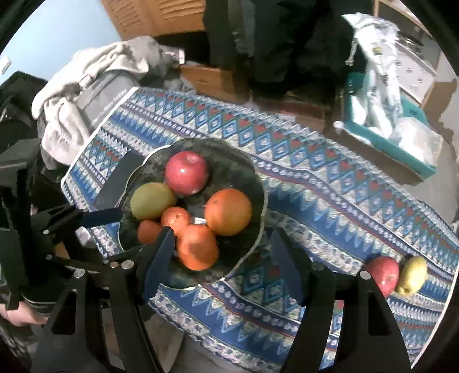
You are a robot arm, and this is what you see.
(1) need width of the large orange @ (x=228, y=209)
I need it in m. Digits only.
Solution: 0.064
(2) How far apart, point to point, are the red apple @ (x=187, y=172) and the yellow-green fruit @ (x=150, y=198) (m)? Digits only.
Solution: 0.071
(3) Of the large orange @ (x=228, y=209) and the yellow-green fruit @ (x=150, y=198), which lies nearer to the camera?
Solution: large orange
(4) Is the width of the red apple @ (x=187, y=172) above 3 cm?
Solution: yep
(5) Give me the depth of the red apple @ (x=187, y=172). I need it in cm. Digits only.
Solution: 26.1
